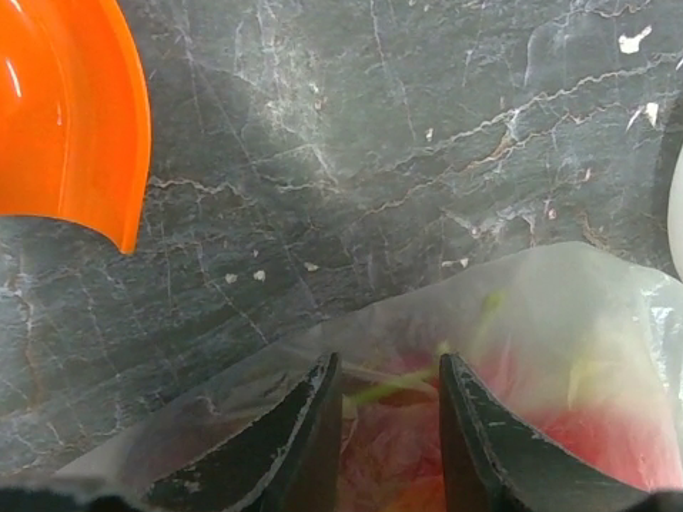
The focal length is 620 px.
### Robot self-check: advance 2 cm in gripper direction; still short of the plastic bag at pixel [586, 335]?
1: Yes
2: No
1

